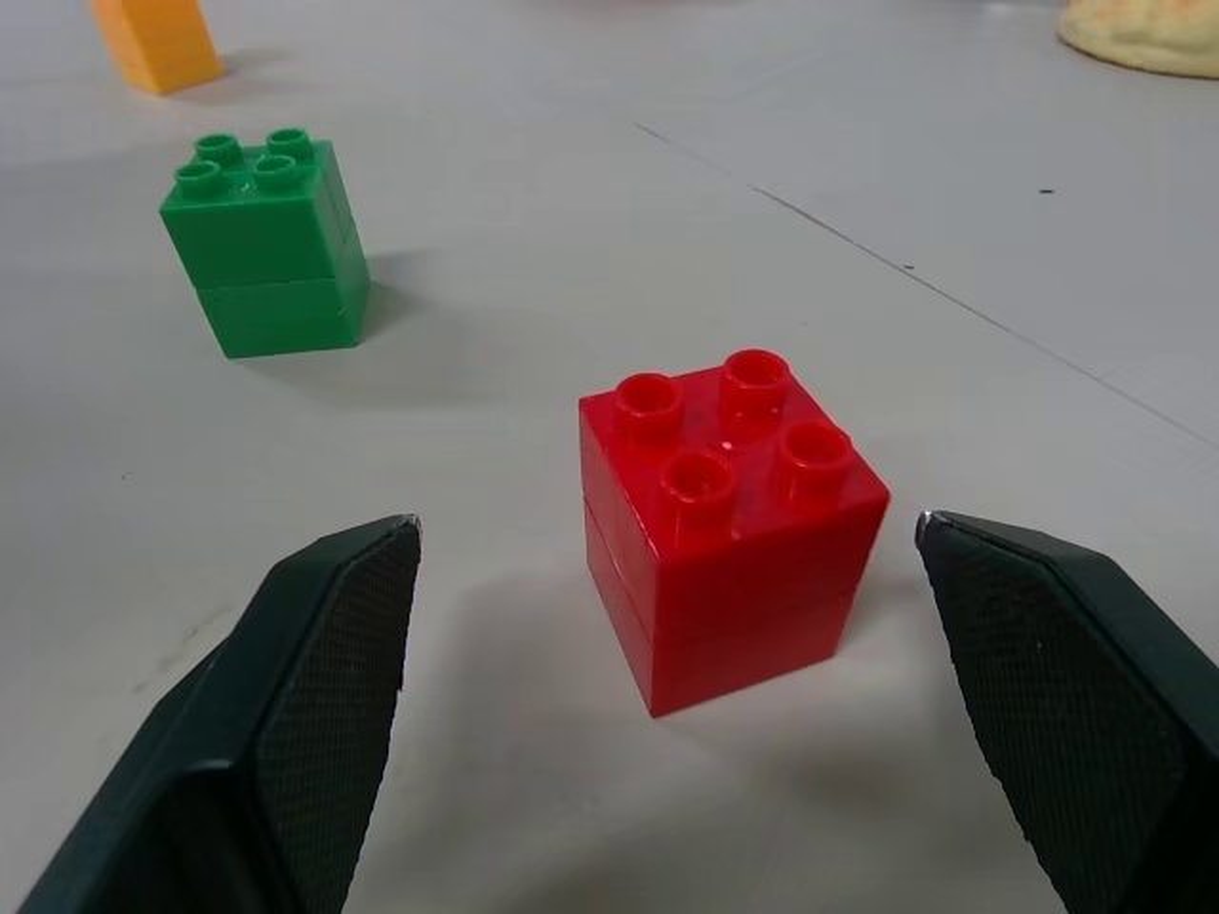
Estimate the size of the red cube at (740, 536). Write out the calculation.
Real size ≈ 4.5 cm
Opposite edges: (686, 376), (787, 671)
Size in the image = sqrt((787 - 686)^2 + (671 - 376)^2) = 312 px
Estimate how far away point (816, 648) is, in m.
0.108
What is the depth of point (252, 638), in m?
0.065
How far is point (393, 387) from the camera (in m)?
0.160
